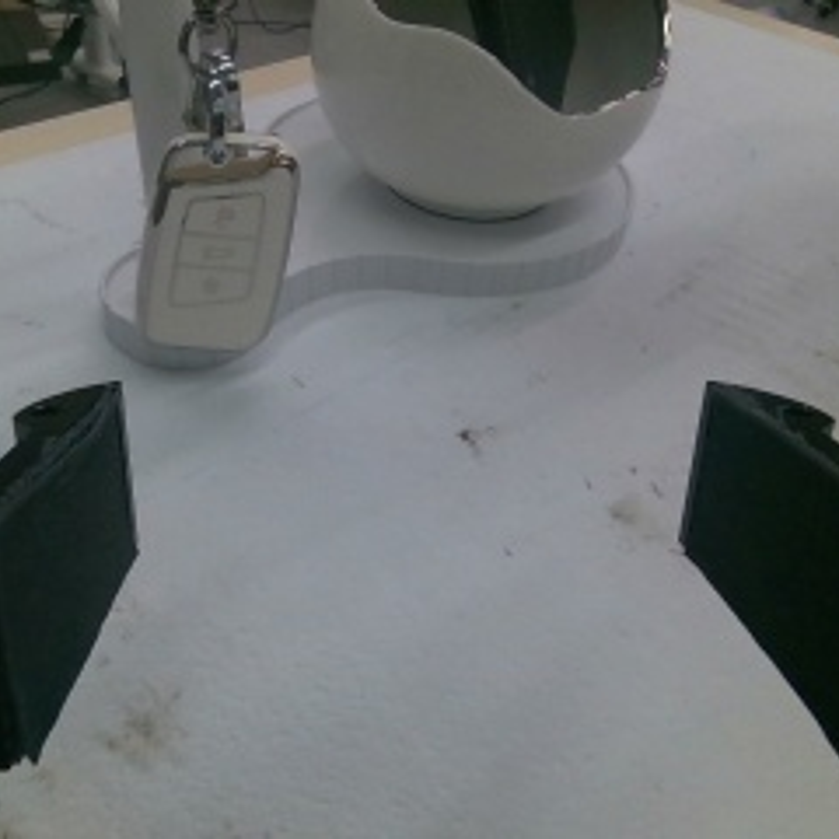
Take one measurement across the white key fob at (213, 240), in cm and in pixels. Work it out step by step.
Actual size ≈ 3.9 cm
Edges: (148, 231), (287, 251)
Size in pixels = √((287 - 148)² + (251 - 231)²) = 140 px
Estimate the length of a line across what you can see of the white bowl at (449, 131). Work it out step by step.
Actual size ≈ 11.6 cm
Edges: (326, 110), (651, 110)
Size in pixels = 651 - 326 = 325 px
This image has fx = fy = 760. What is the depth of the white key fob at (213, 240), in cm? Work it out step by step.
Distance = focal length × actual size / size in pixels = 760 × 3.9 / 140 = 21.2 cm
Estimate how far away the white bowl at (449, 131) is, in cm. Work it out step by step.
Distance = focal length × actual size / size in pixels = 760 × 11.6 / 325 = 27.1 cm
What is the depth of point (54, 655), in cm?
8.0
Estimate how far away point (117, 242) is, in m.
0.301
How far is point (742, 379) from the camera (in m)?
0.266
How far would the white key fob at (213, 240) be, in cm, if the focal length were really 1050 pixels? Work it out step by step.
Distance = focal length × actual size / size in pixels = 1050 × 3.9 / 140 = 29.2 cm
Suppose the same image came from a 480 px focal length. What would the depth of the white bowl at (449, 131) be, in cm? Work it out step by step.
Distance = focal length × actual size / size in pixels = 480 × 11.6 / 325 = 17.1 cm
